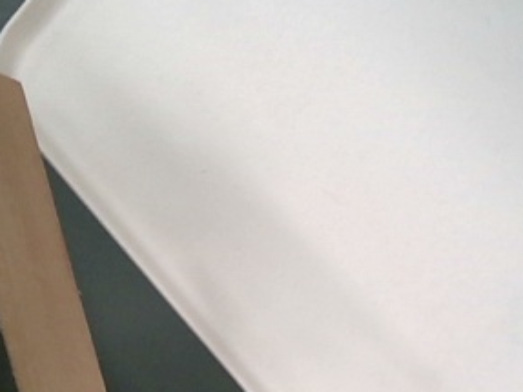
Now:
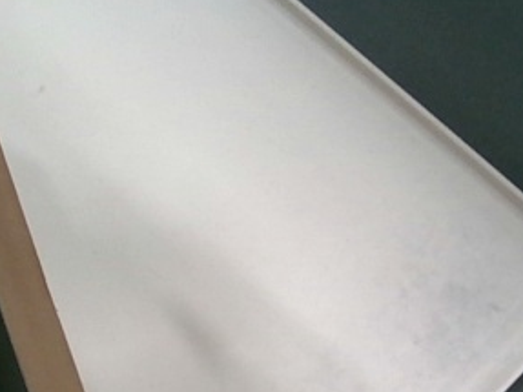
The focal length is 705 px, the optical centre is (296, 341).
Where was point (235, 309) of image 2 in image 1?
[420, 245]
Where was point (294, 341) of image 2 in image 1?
[481, 287]
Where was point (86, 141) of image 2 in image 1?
[270, 43]
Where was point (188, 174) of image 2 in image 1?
[383, 91]
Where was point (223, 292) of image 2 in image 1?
[408, 226]
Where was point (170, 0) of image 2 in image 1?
out of view
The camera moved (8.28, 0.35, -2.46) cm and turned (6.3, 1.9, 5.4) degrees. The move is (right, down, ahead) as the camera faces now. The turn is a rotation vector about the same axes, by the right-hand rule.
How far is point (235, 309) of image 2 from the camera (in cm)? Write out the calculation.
Match in image 1: (420, 245)
Lens distortion: small
Without the rotation = (420, 245) rotated by (-6.3, -1.9, -5.4) degrees = (389, 313)
Disparity in x = 389 - 235 = 154 px
Pixels from centre = 389 - 296 = 93 px
Depth = (focal length * move right - pixels from centre * move ahead) / disparity = (705 * 8.28 - 93 * (-2.46)) / 154 = (5837.4 - (-228.78)) / 154 = 6066.18 / 154 = 39.4 cm
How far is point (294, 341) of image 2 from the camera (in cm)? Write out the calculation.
Match in image 1: (481, 287)
Lens distortion: small
Without the rotation = (481, 287) rotated by (-6.3, -1.9, -5.4) degrees = (453, 349)
Disparity in x = 453 - 294 = 159 px
Pixels from centre = 453 - 296 = 157 px
Depth = (focal length * move right - pixels from centre * move ahead) / disparity = (705 * 8.28 - 157 * (-2.46)) / 159 = (5837.4 - (-386.22)) / 159 = 6223.62 / 159 = 39.1 cm
